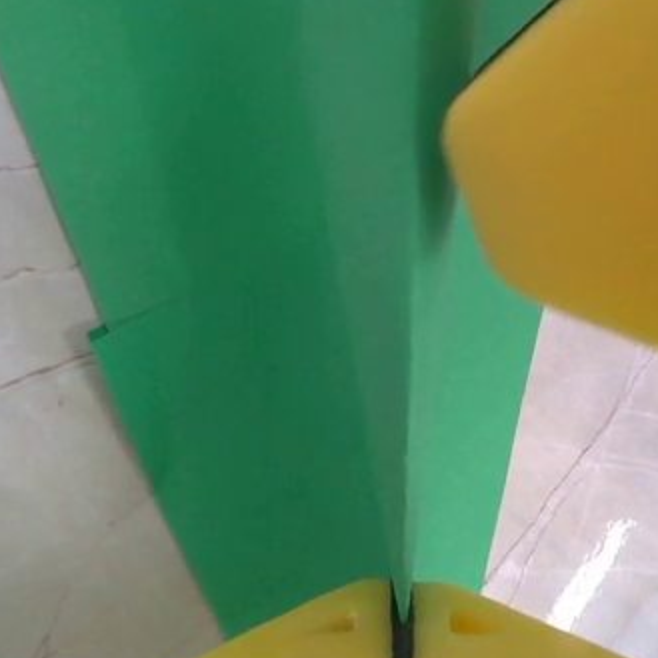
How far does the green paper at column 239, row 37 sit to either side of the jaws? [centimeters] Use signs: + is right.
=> -2.1
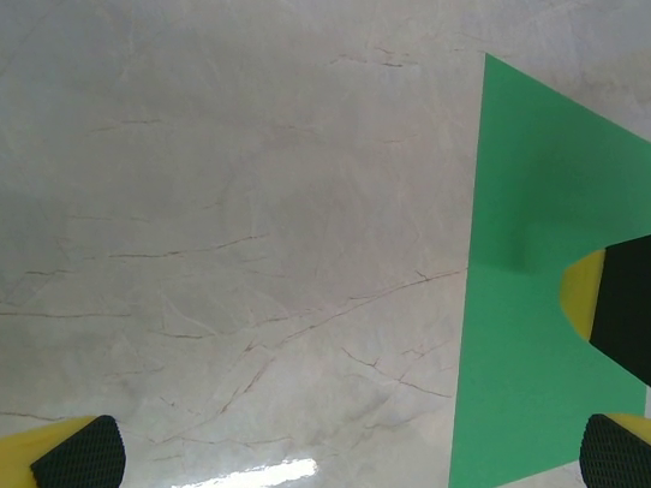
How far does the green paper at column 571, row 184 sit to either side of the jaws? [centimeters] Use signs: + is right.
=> +11.6
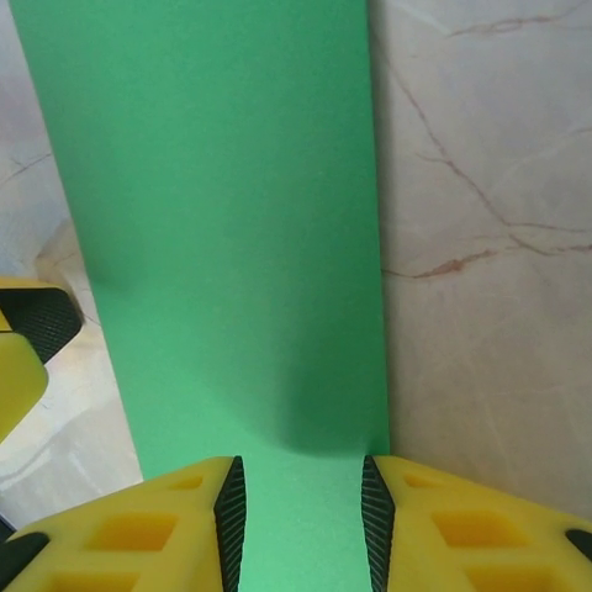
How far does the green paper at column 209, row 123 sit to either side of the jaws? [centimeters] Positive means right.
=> -1.7
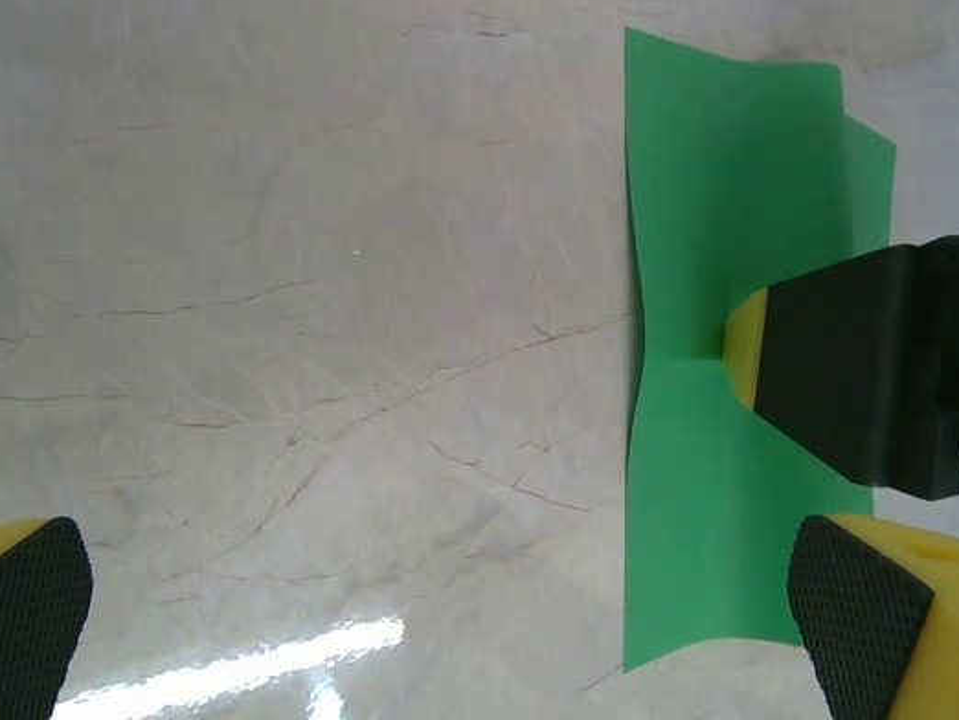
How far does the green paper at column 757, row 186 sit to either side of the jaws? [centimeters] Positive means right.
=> +11.4
